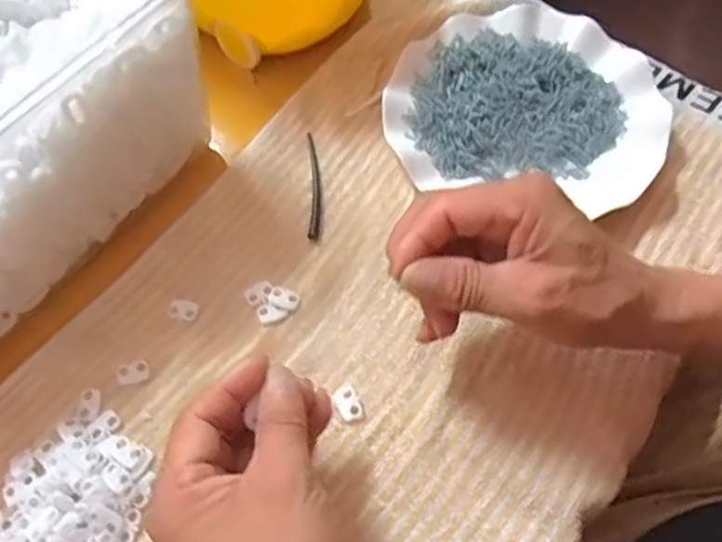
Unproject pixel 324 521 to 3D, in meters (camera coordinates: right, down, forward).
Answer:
(-0.014, 0.098, 0.245)

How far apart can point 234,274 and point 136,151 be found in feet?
0.31

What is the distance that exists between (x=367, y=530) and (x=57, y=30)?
323 millimetres

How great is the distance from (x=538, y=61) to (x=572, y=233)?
0.713 feet

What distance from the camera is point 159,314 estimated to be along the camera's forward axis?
15.07 inches

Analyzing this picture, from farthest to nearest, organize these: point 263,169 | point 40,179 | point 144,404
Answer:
point 263,169 > point 144,404 > point 40,179

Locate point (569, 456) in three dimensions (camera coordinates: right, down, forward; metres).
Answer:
(0.112, 0.099, 0.336)

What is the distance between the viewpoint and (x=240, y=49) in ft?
1.53

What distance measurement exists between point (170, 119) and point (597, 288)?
0.26 metres

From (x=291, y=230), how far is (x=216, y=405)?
15.3cm

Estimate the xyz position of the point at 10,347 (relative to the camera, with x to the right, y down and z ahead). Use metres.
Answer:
(-0.220, 0.048, 0.393)

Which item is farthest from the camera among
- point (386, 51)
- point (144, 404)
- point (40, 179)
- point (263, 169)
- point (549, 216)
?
point (386, 51)

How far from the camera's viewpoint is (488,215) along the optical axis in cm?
28.4

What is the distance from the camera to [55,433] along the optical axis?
1.157 ft

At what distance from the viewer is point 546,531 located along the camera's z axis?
319 mm

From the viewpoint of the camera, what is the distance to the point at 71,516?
323mm

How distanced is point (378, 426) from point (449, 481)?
0.157 ft

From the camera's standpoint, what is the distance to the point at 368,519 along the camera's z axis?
1.067 ft

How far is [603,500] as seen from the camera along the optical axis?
32.4 cm

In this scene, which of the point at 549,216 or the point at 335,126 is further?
the point at 335,126

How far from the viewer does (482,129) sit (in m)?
0.42

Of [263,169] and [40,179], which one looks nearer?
[40,179]

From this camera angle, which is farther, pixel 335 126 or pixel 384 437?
pixel 335 126
